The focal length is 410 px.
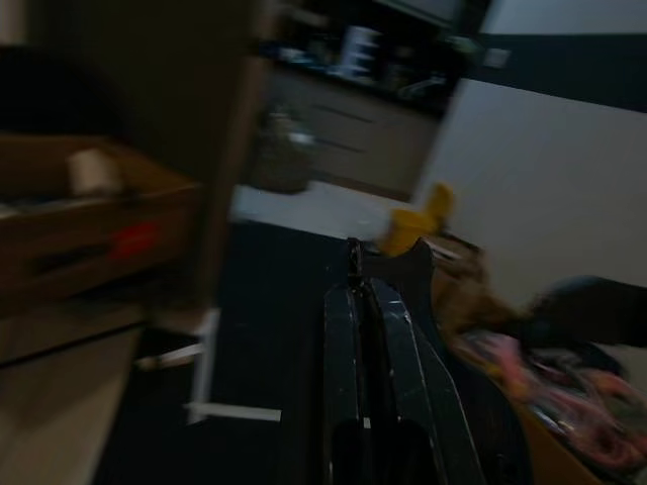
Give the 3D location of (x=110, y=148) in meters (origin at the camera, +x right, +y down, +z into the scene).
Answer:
(-0.516, -0.220, 0.975)

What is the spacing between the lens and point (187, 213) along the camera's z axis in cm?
90.3

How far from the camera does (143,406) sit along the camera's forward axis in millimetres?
1007

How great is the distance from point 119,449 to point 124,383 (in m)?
0.188

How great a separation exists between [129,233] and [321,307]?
2.680 feet

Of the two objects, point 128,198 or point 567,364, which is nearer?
point 128,198

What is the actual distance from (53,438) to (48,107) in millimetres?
717

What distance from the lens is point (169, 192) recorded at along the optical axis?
836 mm

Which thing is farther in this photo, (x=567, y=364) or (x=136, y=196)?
(x=567, y=364)

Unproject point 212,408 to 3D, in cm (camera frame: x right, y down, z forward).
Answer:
(-29.6, 43.2, 105.6)

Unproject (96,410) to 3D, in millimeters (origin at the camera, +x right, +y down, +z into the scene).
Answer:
(-545, 401, 965)

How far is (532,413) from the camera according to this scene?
0.981 meters

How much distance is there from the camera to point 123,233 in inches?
31.31

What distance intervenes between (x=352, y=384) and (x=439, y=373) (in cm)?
1.6

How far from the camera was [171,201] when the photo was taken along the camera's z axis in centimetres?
84.9

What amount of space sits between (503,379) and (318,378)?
1103 millimetres

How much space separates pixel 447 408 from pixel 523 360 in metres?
1.201

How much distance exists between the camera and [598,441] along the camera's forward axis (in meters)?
0.945

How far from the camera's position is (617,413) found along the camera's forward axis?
98.5 centimetres

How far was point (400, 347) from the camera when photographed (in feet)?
0.246
